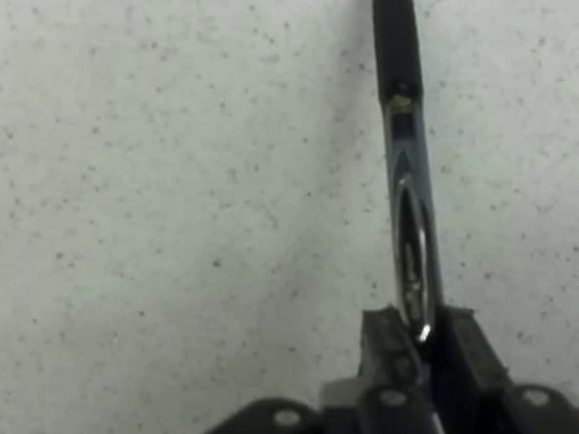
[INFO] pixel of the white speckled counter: <28, 208>
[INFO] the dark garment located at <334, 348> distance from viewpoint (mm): Not in this picture
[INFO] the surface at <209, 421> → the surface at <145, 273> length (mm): 55
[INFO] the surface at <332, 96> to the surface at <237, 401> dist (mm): 104
